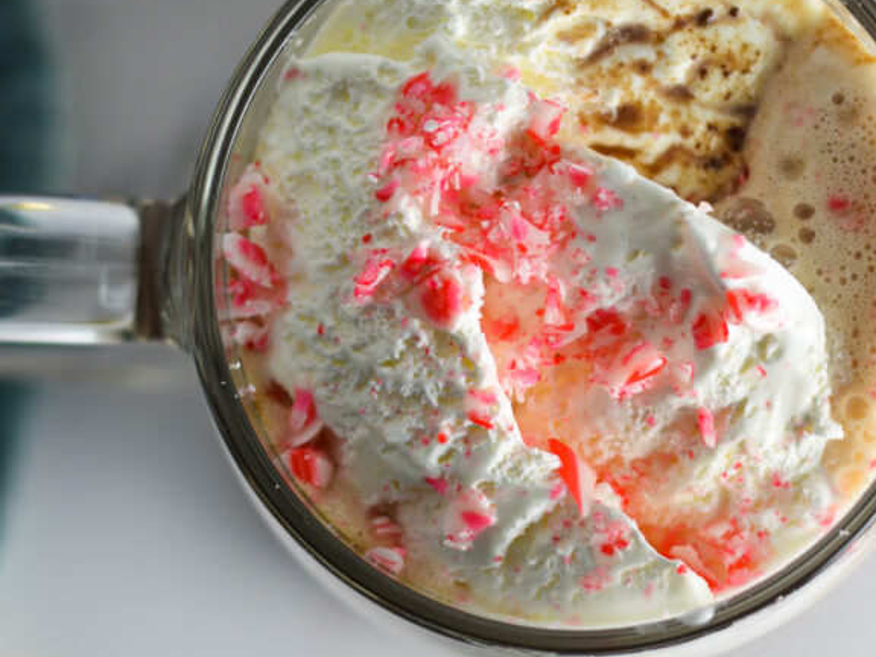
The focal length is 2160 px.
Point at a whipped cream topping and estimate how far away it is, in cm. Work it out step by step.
Position in the image: (519, 347)
Endpoints: (266, 133), (771, 566)
Apparent size = √((771 − 266)² + (566 − 133)²) = 665 px
True size ≈ 6.6 cm
Depth = focal length × true size ÷ apparent size = 2160 × 6.6 ÷ 665 = 21.4 cm
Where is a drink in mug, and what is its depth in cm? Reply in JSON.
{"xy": [587, 266], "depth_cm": 21.2}
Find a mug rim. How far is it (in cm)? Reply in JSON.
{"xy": [625, 636], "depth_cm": 22.2}
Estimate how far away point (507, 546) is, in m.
0.214
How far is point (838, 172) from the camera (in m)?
0.224
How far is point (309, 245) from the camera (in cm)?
21.7
